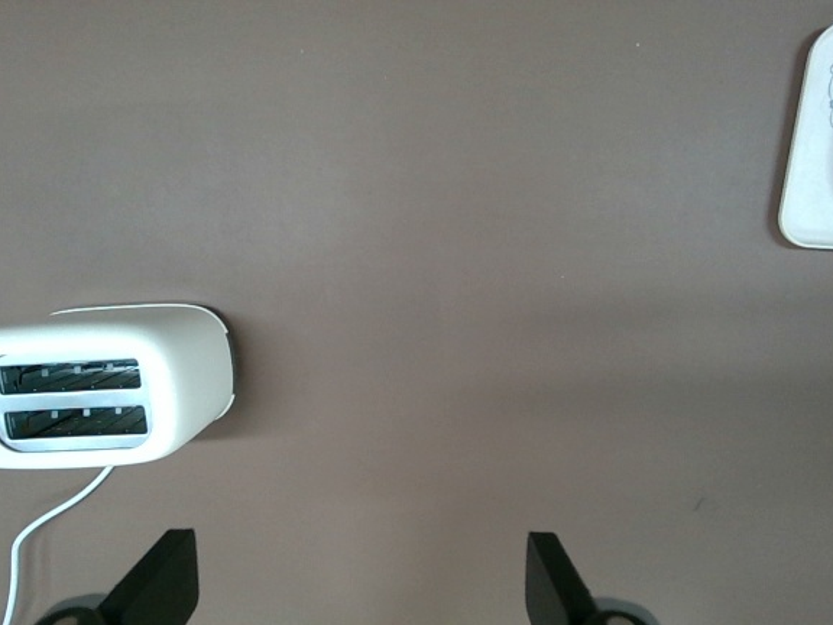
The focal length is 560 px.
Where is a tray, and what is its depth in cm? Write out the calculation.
Pixel: (819, 161)
Endpoints: (816, 39), (816, 249)
Span in the image = 249 − 39 = 210 px
True span ≈ 20.9 cm
Depth = focal length × true span ÷ span in the image = 560 × 20.9 ÷ 210 = 55.7 cm
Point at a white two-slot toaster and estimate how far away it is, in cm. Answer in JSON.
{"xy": [90, 382], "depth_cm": 51.9}
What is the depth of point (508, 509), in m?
0.666
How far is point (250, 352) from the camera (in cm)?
64.0
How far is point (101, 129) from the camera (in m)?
0.598
